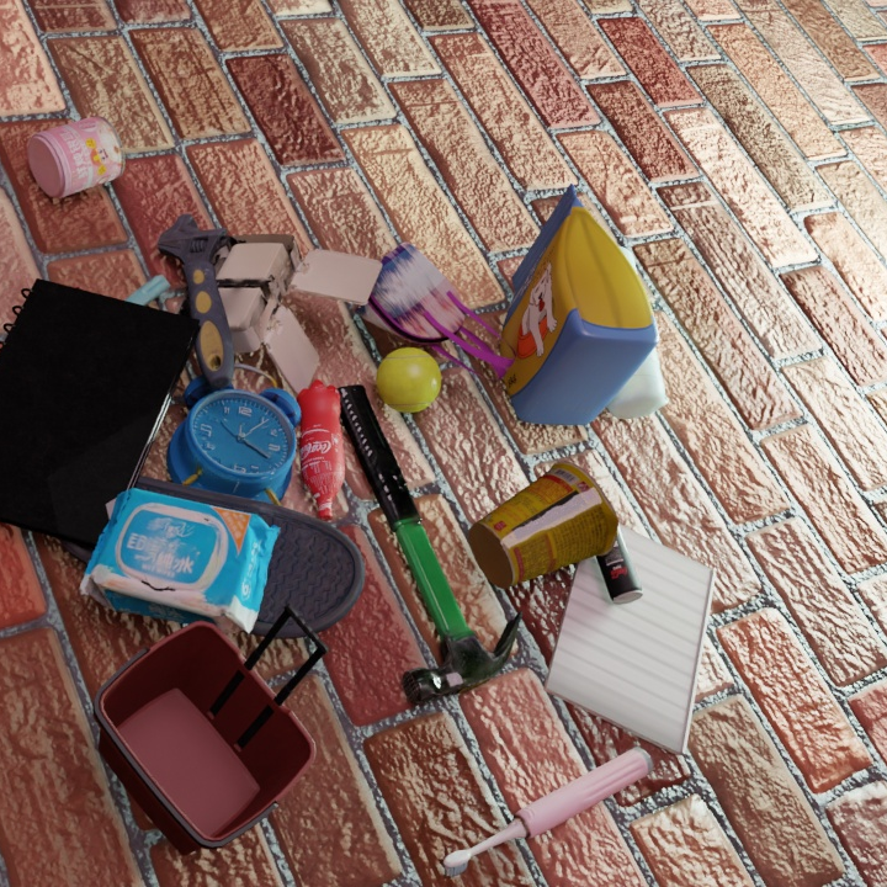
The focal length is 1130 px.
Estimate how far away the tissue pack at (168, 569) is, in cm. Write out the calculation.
Edge pixels: (96, 543), (266, 581)
True span across the line of sight: about 13.7 cm
Span in pixels = sqrt((266 - 96)^2 + (581 - 543)^2) = 174 px
Distance from the camera = focal length * true span / span in pixels = 1130 * 13.7 / 174 = 89.0 cm
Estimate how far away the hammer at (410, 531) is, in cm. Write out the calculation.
Edge pixels: (360, 385), (433, 700)
True span across the line of sight: about 30.3 cm
Span in pixels = sqrt((433 - 360)^2 + (700 - 385)^2) = 323 px
Distance from the camera = focal length * true span / span in pixels = 1130 * 30.3 / 323 = 106.0 cm
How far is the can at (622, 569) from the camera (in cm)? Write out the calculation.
Edge pixels: (615, 539), (638, 599)
True span across the line of sight: about 6.3 cm
Span in pixels = sqrt((638 - 615)^2 + (599 - 539)^2) = 64 px
Distance from the camera = focal length * true span / span in pixels = 1130 * 6.3 / 64 = 111.2 cm
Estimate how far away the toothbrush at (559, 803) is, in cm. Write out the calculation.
Edge pixels: (443, 869), (649, 755)
True span across the line of sight: about 20.0 cm
Span in pixels = sqrt((649 - 443)^2 + (869 - 755)^2) = 235 px
Distance from the camera = focal length * true span / span in pixels = 1130 * 20.0 / 235 = 96.2 cm
